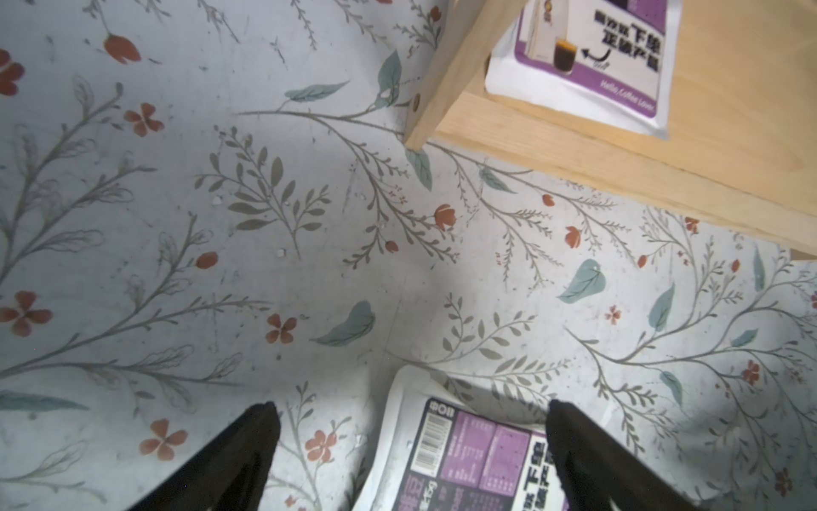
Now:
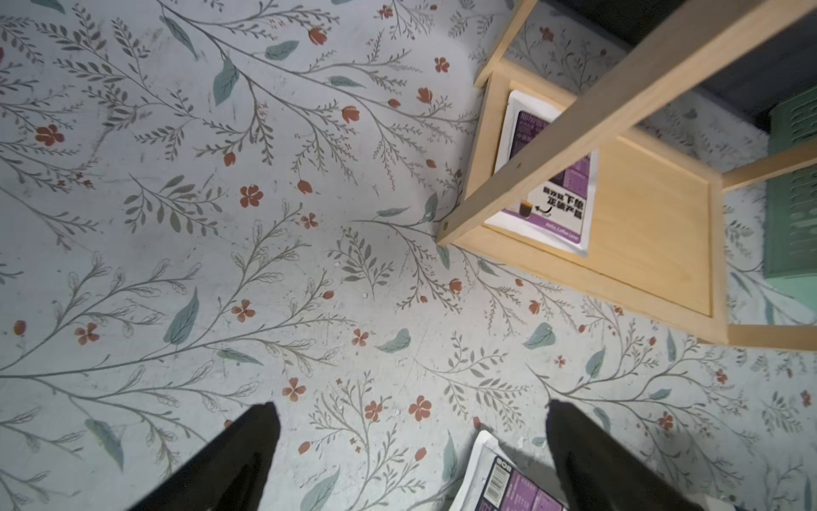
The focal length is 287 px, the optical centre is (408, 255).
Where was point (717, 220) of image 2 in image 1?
out of view
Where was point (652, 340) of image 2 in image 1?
[736, 264]
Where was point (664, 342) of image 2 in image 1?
[750, 264]
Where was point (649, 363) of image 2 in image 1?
[731, 297]
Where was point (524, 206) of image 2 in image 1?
[561, 50]
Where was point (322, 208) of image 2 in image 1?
[169, 91]
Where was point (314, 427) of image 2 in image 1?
hidden
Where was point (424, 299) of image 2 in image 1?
[392, 246]
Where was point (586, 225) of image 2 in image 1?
[664, 84]
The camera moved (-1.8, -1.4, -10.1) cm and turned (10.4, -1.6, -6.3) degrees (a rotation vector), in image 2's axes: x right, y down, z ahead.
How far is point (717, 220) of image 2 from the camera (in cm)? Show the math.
Match in image 1: out of view, so can't triangulate
Depth ≈ 30.6 cm
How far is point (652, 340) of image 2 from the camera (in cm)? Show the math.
Match in image 1: (736, 264)
Lens distortion: small
With the camera's turn undone = (736, 264) rotated by (-10.4, 1.6, 6.3) degrees = (761, 358)
Shift in x = 761 - 652 = 109 px
Pixels from centre = 761 - 408 = 353 px
Depth = (focal length · move right - pixels from centre · move ahead) / shift = (287 · (-1.8) - 353 · (-10.1)) / 109 = (-516.6 - (-3565.3)) / 109 = 3048.7 / 109 = 28.0 cm
